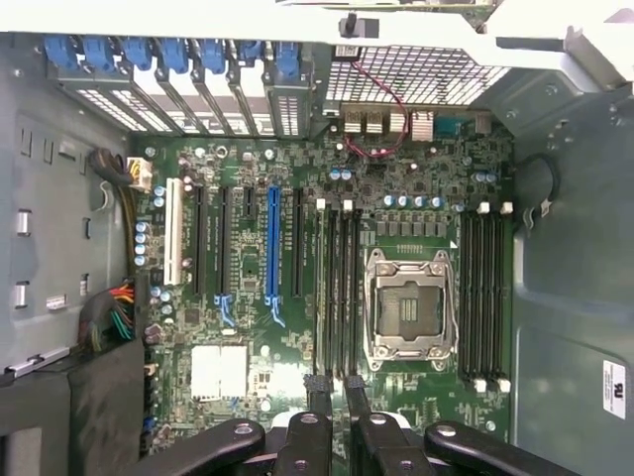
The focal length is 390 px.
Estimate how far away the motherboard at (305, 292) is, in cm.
33.1
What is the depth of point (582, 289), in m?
0.26
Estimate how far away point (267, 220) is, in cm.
32.6
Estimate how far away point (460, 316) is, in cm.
33.5
